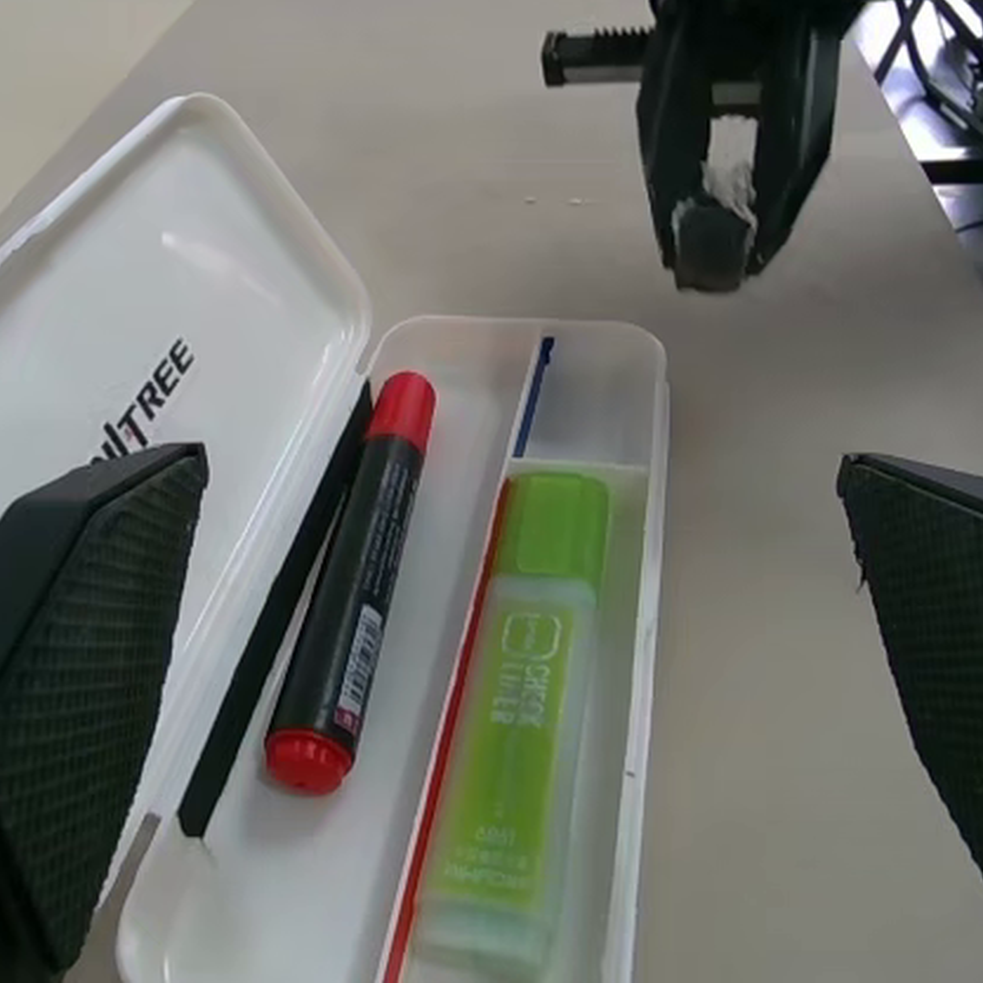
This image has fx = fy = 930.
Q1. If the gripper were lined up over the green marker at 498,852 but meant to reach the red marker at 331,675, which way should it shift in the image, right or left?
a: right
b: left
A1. b

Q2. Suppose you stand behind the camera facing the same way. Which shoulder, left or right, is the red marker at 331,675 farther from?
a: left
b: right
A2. b

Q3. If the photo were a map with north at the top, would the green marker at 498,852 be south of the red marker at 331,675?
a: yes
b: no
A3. a

